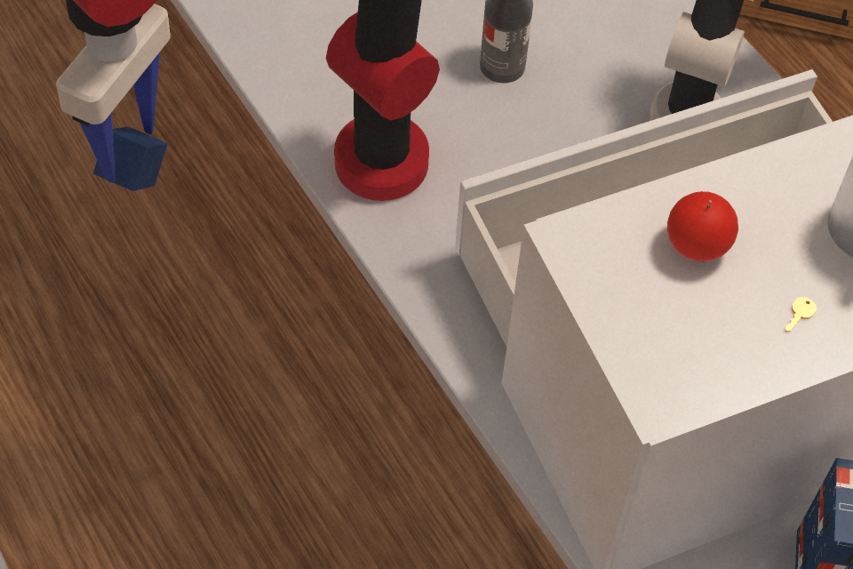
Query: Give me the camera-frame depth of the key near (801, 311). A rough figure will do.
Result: Approximately 5 ft.
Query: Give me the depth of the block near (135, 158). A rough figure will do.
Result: Approximately 5 ft.
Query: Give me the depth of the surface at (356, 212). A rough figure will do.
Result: Approximately 6 ft.
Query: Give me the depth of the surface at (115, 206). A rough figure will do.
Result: Approximately 9 ft.
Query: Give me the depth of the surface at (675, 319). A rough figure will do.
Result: Approximately 5 ft.
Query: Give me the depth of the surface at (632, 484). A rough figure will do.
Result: Approximately 5 ft.
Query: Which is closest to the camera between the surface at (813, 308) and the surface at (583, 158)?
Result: The surface at (813, 308).
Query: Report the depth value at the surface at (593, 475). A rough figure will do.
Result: Approximately 5 ft.
